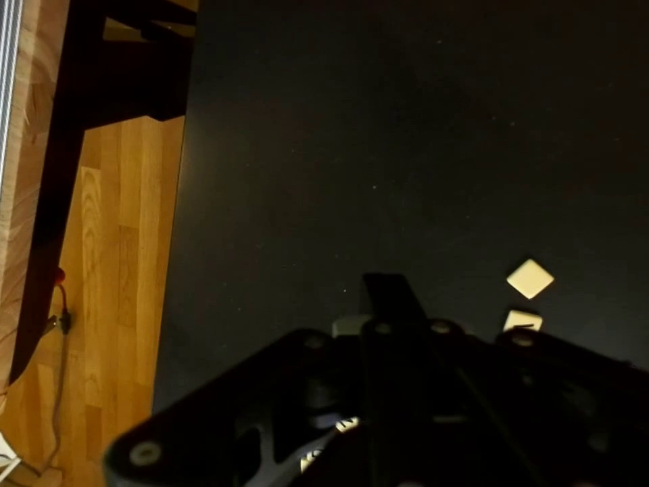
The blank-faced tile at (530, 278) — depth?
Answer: 30.5 centimeters
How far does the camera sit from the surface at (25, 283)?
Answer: 40.9 centimeters
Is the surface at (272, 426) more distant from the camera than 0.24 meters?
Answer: no
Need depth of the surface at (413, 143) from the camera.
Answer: 28.5 centimeters
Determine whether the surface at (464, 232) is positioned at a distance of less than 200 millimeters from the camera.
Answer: no
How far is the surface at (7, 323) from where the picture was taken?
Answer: 40.3 centimeters
